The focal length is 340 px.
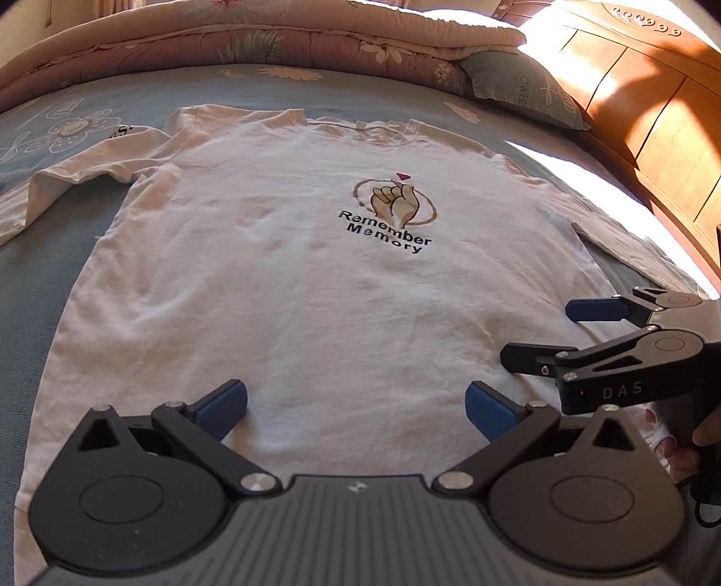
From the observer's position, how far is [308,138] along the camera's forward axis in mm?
362

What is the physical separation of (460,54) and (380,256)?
3.064 ft

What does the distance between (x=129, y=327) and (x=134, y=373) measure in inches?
1.13

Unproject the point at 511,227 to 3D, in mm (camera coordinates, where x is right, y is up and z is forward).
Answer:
(153, 77, 304)

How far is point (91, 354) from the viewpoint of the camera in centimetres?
13.3

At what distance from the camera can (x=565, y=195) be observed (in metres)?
0.428

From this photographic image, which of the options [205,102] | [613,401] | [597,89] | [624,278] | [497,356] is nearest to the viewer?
[613,401]

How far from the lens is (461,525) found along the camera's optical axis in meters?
0.047

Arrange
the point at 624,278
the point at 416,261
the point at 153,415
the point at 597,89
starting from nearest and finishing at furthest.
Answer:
the point at 153,415, the point at 416,261, the point at 624,278, the point at 597,89

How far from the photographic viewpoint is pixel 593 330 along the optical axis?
232 millimetres

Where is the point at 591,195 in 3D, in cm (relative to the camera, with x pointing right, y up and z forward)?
(44.4, 20.6, 49.8)

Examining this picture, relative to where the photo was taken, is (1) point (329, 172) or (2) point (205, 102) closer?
(1) point (329, 172)

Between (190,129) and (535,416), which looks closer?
(535,416)

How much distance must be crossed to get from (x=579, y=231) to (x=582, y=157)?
1.944ft

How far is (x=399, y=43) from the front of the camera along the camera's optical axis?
723 mm

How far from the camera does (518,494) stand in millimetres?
51

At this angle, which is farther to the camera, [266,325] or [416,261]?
[416,261]

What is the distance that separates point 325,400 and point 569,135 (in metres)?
1.144

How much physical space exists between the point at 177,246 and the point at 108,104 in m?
0.493

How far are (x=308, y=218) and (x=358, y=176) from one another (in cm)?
9.7

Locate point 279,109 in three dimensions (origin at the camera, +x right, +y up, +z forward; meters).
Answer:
(-0.110, 0.278, 0.414)

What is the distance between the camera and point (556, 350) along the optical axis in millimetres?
159

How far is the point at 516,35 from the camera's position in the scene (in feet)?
2.290
